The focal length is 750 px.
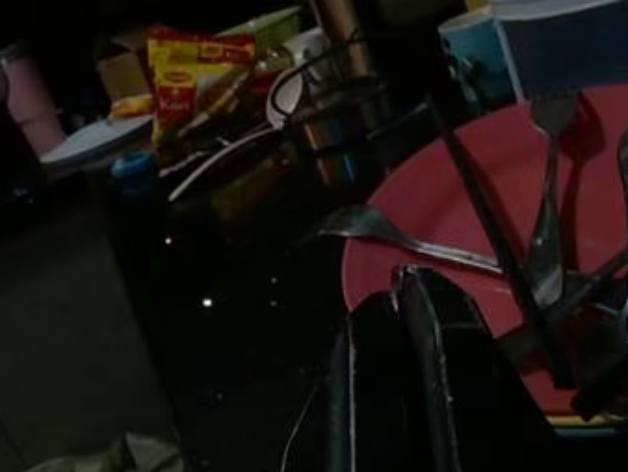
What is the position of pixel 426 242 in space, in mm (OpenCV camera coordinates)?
(57, 3, 381)

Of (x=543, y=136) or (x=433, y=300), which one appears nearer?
(x=433, y=300)

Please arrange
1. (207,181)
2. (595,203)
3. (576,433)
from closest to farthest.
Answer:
(576,433)
(595,203)
(207,181)

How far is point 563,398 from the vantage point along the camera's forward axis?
0.255m

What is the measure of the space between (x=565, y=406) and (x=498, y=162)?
17.5 cm

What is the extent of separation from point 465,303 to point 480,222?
291 millimetres

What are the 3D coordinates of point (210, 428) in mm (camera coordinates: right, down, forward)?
(-50, 94, 378)

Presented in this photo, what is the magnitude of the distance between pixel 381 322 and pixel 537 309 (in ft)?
0.707

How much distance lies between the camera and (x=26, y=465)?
1.252 meters

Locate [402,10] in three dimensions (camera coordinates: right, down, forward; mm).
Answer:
(92, -236, 770)

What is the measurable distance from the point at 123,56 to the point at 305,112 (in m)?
0.651

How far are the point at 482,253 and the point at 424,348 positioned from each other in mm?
286

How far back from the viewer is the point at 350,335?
90mm

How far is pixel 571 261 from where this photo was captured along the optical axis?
34.5 centimetres

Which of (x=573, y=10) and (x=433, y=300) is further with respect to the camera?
(x=573, y=10)

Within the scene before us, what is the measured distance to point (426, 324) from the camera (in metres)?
0.089

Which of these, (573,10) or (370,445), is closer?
(370,445)

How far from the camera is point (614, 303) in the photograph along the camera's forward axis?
11.43 inches

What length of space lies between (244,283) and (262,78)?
2.052 ft

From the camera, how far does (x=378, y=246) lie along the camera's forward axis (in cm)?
38.0

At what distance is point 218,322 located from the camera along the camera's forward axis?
1.575 ft

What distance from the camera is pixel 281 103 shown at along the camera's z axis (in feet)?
2.755

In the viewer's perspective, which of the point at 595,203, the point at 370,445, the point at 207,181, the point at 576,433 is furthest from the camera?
the point at 207,181
